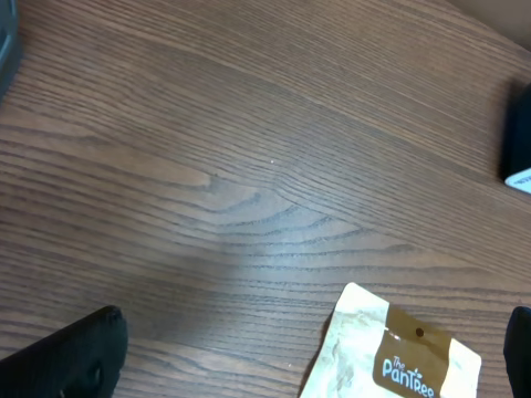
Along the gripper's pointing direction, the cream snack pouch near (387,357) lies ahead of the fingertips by 13.1cm.
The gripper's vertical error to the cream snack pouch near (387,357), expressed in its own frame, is 16.7cm down.
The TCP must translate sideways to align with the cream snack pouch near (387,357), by 6.2cm right.
